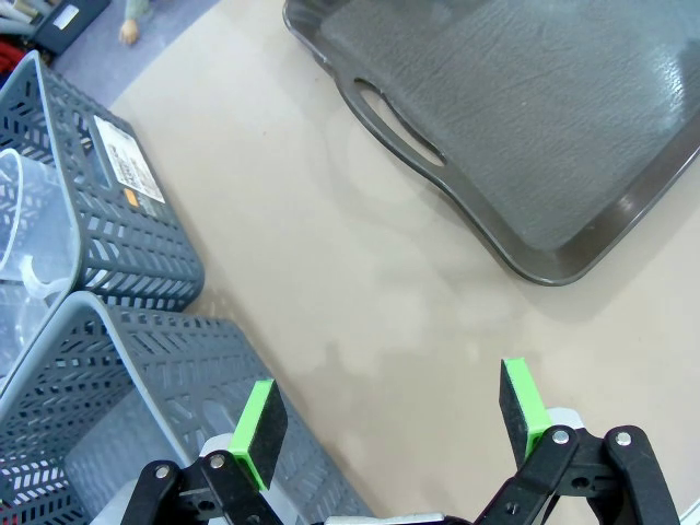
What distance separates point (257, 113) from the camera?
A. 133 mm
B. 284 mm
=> B. 284 mm
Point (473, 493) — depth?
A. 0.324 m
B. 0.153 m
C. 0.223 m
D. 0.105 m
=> C. 0.223 m
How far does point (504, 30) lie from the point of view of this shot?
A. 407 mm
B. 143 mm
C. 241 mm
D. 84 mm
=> C. 241 mm
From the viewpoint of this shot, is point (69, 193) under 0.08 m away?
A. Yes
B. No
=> B. No
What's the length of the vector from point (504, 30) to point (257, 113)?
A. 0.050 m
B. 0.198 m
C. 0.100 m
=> B. 0.198 m
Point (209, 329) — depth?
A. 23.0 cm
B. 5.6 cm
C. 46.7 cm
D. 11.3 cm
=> A. 23.0 cm
